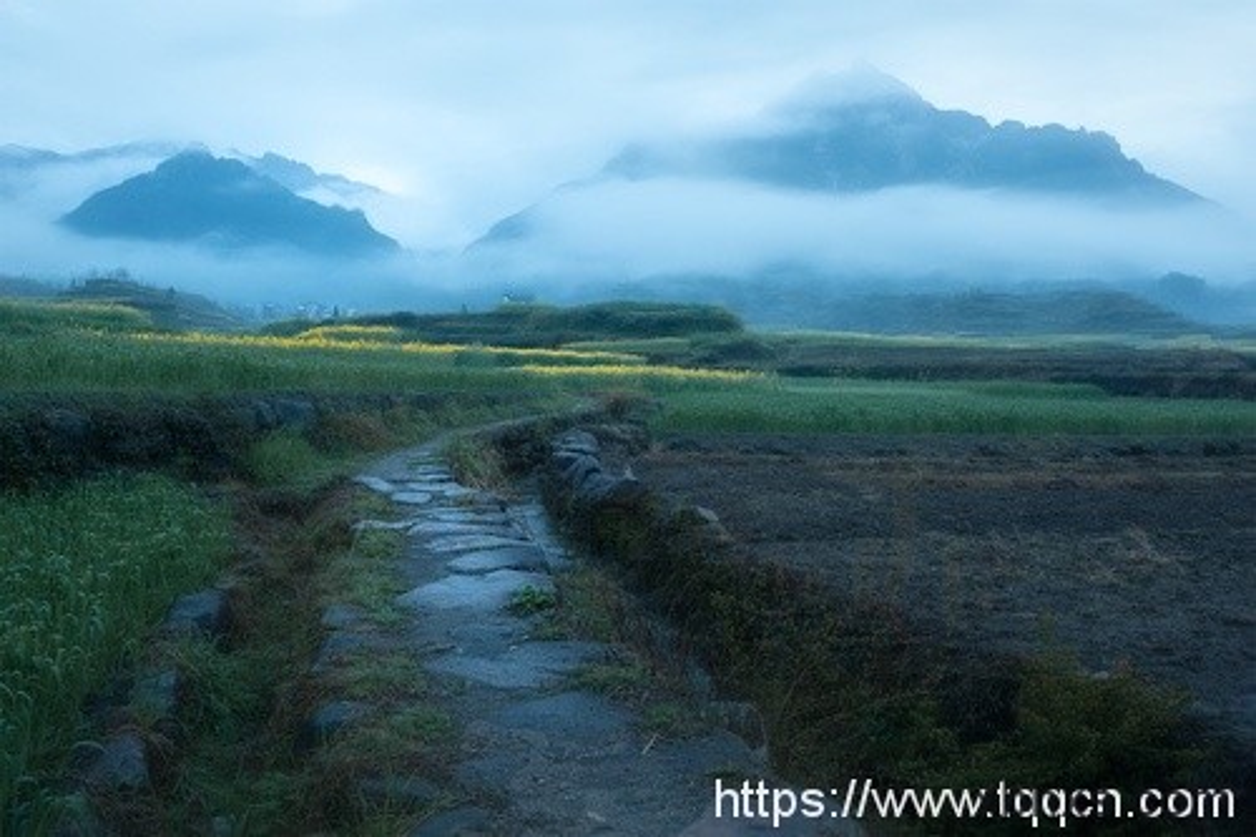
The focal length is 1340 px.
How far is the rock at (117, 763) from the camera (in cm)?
469.5
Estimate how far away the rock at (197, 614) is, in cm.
700.4
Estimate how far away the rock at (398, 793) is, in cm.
442.2
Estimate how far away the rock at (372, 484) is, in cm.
1193.4
